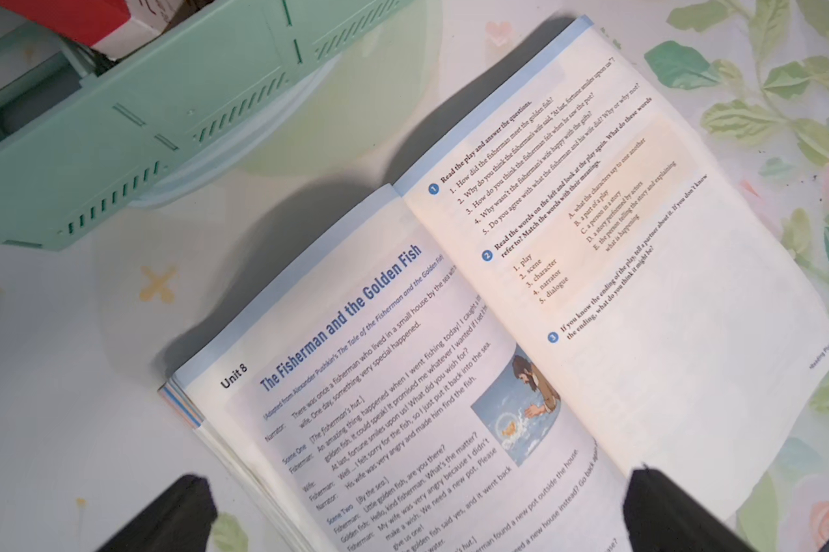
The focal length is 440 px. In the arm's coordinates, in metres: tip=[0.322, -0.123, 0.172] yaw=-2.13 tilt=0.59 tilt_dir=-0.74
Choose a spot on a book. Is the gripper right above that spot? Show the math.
Book: at (552, 321)
Going straight down, the gripper lands at: (394, 345)
Error right in the image ≈ 0.093 m
Error up in the image ≈ 0.009 m
Image right, in the arm's axes = (cos(yaw), sin(yaw)) = (cos(-2.13), sin(-2.13)) = (-0.531, -0.848)
Image up, in the arm's axes = (-sin(yaw), cos(yaw)) = (0.848, -0.531)
Move = error right · image right + error up · image up = 0.093 · (-0.531, -0.848) + 0.009 · (0.848, -0.531) = (-0.042, -0.084) m
Goal = tip + move = (0.322, -0.123) + (-0.042, -0.084) = (0.280, -0.207) m
Length of the move = √((-0.042)² + (-0.084)²) = 0.094 m
Lined up (within 0.02 m)? 0.094 ≥ 0.02, so no
